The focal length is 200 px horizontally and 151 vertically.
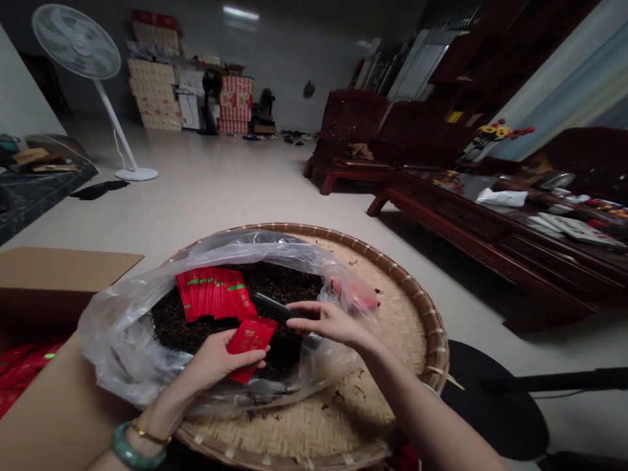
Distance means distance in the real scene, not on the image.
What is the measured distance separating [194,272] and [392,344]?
1.607 ft

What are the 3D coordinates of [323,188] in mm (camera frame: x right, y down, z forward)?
(85, -630, 2108)

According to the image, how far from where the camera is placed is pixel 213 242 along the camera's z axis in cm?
45.3

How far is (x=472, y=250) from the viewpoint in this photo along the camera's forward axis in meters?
1.368

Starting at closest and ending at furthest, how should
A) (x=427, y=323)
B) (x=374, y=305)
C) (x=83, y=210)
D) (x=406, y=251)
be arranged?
(x=374, y=305) < (x=427, y=323) < (x=83, y=210) < (x=406, y=251)

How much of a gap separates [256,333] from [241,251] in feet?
0.616

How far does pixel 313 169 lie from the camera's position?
2.317 meters

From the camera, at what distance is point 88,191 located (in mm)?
1256

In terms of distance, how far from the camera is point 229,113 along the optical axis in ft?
12.409

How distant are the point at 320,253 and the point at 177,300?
315 mm

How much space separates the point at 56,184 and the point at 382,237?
2.503 meters

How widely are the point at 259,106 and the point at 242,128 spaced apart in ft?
3.036

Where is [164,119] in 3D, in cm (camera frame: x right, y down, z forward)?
(-259.3, -268.8, 314.1)

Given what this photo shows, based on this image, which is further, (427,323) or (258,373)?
(427,323)

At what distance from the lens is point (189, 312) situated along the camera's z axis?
339mm

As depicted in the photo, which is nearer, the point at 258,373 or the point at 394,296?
the point at 258,373

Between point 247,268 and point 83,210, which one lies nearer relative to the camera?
point 247,268

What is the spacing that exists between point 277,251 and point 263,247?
0.113ft

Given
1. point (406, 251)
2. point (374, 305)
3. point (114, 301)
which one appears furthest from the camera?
point (406, 251)

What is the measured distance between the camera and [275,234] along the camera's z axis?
53.2 centimetres

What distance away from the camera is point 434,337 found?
48.7 cm

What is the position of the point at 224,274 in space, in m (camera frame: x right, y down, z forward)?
(-0.190, 0.111, 0.409)

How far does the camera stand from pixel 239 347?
0.949ft
